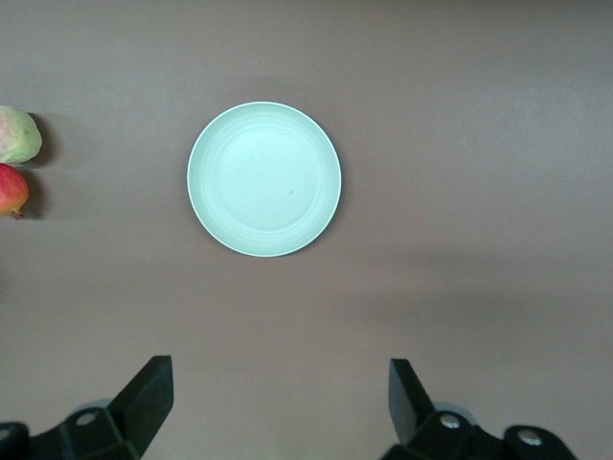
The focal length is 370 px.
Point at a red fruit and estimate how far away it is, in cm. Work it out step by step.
Position in the image: (13, 186)
Edge pixels: (14, 169), (14, 218)
Size in pixels = 218 - 169 = 49 px
Real size: about 7.5 cm
Depth = focal length * real size / size in pixels = 370 * 7.5 / 49 = 56.6 cm
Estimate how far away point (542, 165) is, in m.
0.560
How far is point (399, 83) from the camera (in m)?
0.543
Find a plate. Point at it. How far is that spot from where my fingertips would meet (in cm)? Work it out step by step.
Where the fingertips would meet: pixel (284, 366), depth: about 16.4 cm
Plate: pixel (264, 168), depth: about 56.1 cm
Forward = object depth - fingertip depth = 56.1 - 16.4 = 39.7 cm
Right of the fingertips: about -5.6 cm
Down from the fingertips: about -15.5 cm
Distance = sqrt(forward^2 + right^2 + down^2) = sqrt(39.7^2 + (-5.6)^2 + (-15.5)^2) = 43.0 cm
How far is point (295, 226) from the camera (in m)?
0.572
